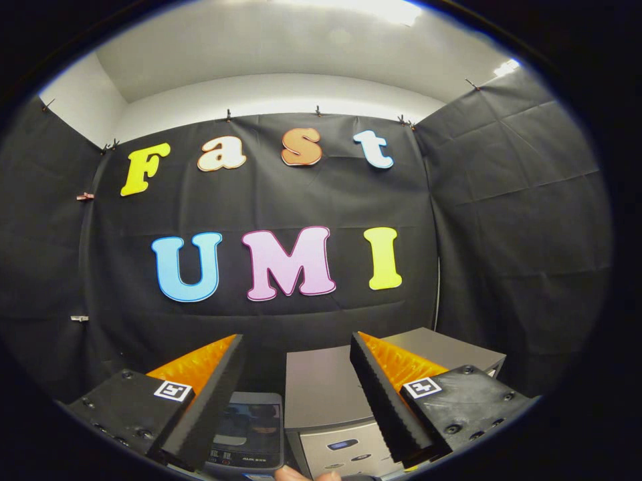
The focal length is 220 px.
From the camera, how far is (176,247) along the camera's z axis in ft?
2.459

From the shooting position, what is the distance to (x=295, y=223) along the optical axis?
2.853 feet

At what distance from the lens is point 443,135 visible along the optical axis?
857 millimetres

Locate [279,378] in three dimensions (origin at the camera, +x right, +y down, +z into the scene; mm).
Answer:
(-150, 635, 702)

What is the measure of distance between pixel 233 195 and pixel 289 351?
0.763 meters

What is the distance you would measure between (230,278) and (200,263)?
143 millimetres

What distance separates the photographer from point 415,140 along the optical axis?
1.035 meters

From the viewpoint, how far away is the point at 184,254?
753 millimetres

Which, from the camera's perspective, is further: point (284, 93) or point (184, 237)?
point (284, 93)

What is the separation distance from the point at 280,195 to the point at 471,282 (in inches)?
36.45

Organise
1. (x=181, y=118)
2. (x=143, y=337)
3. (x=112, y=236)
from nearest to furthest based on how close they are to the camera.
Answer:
1. (x=143, y=337)
2. (x=112, y=236)
3. (x=181, y=118)

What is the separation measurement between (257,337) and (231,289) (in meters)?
0.233

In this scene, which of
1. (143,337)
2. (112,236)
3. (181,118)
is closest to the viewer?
(143,337)

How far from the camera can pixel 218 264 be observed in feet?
2.530

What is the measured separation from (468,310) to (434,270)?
0.277 metres

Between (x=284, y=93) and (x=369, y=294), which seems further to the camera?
(x=284, y=93)

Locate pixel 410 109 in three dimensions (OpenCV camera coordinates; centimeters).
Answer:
(64.1, -103.6, 115.1)

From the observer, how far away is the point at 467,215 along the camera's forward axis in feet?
2.608

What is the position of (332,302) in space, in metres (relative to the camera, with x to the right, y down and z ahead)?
(0.046, 0.273, 0.815)

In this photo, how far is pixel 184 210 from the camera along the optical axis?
2.612 ft

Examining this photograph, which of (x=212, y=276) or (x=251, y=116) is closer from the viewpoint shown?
(x=212, y=276)

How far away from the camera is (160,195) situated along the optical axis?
78.9 cm

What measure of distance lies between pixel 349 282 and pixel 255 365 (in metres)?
0.540
